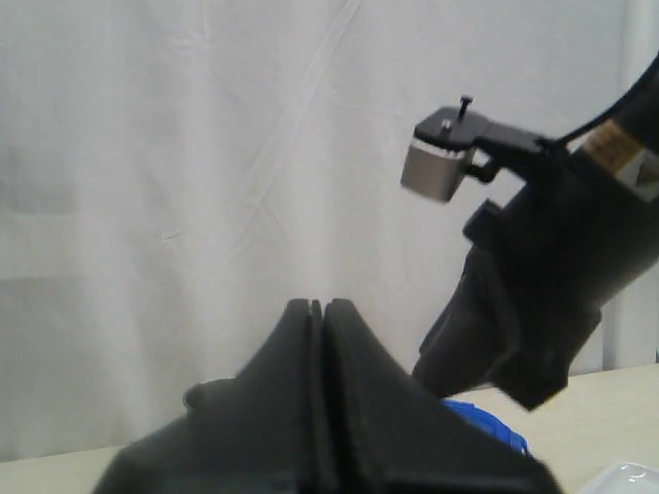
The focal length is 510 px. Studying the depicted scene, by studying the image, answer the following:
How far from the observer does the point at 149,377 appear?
58.7 cm

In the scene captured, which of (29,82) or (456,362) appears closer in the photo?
(456,362)

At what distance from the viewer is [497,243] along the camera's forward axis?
27.7 cm

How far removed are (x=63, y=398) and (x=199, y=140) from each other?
0.319m

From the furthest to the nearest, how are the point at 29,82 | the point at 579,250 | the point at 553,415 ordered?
the point at 553,415, the point at 29,82, the point at 579,250

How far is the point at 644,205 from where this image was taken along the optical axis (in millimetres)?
234

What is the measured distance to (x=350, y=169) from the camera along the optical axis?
64.1 cm

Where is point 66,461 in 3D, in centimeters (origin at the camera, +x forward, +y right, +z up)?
(54.3, -27.8, -25.2)

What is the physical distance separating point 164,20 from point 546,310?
481 millimetres

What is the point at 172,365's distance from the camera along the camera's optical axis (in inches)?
23.38

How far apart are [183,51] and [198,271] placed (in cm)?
24.6

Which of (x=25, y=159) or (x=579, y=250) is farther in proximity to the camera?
(x=25, y=159)

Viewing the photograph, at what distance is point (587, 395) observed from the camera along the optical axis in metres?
0.727

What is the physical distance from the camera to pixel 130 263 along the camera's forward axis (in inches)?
22.29

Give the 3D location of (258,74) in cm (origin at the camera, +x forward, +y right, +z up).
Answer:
(58.7, -8.0, 17.3)

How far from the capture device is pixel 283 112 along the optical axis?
0.603 meters

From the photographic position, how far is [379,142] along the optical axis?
649 millimetres

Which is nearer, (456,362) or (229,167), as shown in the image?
(456,362)

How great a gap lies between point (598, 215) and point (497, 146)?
2.33 inches

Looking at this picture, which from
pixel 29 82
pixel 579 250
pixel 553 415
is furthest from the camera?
pixel 553 415

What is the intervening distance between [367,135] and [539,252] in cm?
40.6

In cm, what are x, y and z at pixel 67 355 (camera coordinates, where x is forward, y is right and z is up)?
(55.4, -28.2, -14.2)

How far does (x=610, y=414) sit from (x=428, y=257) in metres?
0.309
